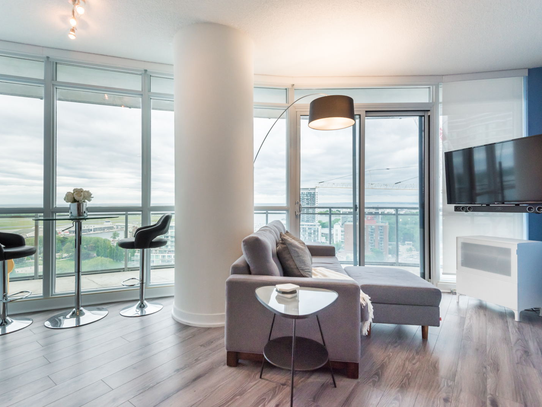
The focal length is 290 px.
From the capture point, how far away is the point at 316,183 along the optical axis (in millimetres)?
3996

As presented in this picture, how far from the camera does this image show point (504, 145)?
10.3ft

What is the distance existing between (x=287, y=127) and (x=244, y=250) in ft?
7.83

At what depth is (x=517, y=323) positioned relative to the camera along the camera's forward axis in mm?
2789

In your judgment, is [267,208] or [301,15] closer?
[301,15]

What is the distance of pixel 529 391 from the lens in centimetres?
175

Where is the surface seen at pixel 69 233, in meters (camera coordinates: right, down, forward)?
(-2.26, 0.33, 3.20)

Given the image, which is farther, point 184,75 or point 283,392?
point 184,75

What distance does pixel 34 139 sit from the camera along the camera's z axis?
3059 millimetres

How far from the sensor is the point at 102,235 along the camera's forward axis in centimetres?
335

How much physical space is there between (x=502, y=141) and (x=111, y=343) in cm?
433

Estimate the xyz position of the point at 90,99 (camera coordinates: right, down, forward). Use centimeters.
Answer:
(-209, -120, 330)

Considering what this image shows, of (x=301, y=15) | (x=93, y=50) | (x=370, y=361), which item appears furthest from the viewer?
(x=93, y=50)

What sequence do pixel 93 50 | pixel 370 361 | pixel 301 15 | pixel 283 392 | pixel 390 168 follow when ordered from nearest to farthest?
1. pixel 283 392
2. pixel 370 361
3. pixel 301 15
4. pixel 93 50
5. pixel 390 168

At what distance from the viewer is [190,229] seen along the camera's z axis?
108 inches

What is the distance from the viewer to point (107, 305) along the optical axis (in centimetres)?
318

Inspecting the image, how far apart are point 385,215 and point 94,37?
3984mm

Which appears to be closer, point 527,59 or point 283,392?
point 283,392

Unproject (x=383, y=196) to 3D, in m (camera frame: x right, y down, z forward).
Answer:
(1.54, -0.09, 3.99)

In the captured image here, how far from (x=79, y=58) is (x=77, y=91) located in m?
0.35

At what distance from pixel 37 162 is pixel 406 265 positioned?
4670 millimetres

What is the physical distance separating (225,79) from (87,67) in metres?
1.81

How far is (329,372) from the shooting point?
1923 millimetres
